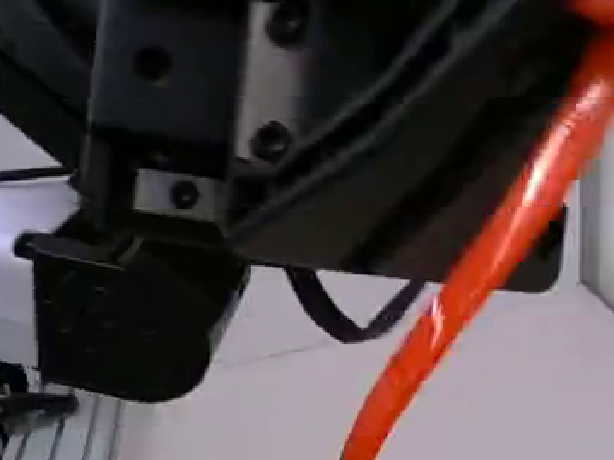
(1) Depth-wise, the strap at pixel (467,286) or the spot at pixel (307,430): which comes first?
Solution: strap at pixel (467,286)
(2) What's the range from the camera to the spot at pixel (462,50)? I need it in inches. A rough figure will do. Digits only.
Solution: 3
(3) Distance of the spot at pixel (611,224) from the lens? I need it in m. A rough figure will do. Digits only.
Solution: 0.89
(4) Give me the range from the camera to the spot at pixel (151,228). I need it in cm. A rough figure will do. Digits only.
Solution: 13
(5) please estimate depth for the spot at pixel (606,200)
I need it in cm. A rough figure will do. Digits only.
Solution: 89
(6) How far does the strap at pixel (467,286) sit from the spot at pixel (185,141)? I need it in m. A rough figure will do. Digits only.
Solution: 0.08
